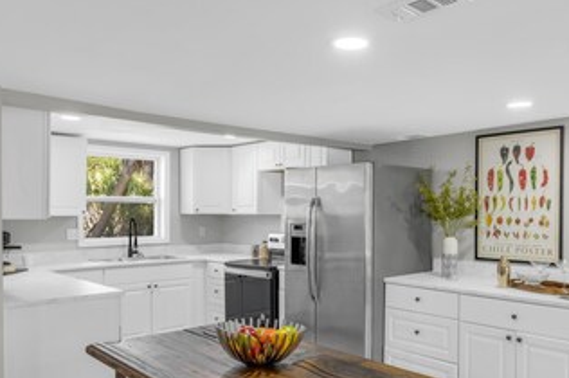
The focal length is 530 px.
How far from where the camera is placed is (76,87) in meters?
2.94

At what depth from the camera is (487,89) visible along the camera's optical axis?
2752 millimetres

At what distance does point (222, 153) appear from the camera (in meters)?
6.14

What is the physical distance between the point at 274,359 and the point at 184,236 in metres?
4.45

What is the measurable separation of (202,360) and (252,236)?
4138 millimetres

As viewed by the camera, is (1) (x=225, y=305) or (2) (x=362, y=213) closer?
(2) (x=362, y=213)

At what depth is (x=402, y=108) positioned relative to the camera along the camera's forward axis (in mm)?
3311

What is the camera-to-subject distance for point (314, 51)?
2.21m

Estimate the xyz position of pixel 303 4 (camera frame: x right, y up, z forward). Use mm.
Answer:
(69, 589, 1729)

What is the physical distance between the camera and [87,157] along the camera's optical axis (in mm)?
5640

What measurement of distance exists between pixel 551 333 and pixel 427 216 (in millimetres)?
1639

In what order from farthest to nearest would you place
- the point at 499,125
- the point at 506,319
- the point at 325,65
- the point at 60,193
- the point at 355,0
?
the point at 60,193 > the point at 499,125 > the point at 506,319 > the point at 325,65 > the point at 355,0

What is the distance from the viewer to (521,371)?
306 cm

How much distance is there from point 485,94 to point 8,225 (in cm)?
427

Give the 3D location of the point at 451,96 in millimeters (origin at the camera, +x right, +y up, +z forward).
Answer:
(952, 521, 2935)

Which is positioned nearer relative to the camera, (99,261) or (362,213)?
(362,213)

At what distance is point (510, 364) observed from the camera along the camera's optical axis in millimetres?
3113

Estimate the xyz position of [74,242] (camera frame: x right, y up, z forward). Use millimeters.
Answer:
(-2057, -543, 5422)

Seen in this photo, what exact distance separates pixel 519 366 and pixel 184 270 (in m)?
3.59

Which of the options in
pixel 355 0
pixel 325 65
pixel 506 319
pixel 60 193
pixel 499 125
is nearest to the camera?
pixel 355 0

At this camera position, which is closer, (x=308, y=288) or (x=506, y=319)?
(x=506, y=319)

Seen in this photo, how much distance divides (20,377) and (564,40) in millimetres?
3218

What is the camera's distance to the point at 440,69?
2408 mm
